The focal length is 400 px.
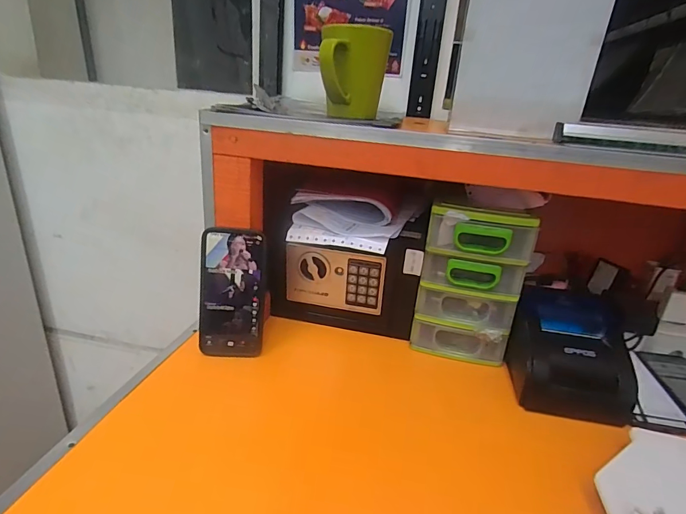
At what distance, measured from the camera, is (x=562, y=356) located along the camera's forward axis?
0.485 meters

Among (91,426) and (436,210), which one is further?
(436,210)

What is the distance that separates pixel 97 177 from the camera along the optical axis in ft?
3.330

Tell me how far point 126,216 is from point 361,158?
0.795m

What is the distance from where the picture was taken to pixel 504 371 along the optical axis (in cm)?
55.0

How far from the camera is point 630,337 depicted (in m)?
0.581

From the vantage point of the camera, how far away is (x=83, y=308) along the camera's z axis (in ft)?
3.743

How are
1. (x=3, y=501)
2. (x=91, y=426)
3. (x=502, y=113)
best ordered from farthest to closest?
(x=502, y=113) > (x=91, y=426) > (x=3, y=501)

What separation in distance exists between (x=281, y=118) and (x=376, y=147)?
0.117 metres

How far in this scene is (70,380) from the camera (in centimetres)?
120.9

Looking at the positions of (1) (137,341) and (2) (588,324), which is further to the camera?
(1) (137,341)

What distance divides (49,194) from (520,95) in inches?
43.22

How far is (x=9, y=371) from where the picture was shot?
1126mm

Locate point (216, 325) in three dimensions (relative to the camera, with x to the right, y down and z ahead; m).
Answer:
(-0.169, 0.093, 0.546)

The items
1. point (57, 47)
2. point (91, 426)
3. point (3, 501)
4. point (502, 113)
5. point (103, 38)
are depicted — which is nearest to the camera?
point (3, 501)

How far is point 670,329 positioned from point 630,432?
0.969 ft

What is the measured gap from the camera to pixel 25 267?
108.4cm

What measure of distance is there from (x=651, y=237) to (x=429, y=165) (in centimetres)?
47.8

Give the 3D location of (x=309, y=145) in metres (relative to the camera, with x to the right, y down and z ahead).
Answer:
(-0.040, -0.135, 0.488)

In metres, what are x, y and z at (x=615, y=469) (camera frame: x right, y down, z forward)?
(0.267, 0.207, 0.389)

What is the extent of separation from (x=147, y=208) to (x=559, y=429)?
970 mm

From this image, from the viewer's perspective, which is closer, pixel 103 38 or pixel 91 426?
pixel 91 426

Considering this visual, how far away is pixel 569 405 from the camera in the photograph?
48.7 centimetres
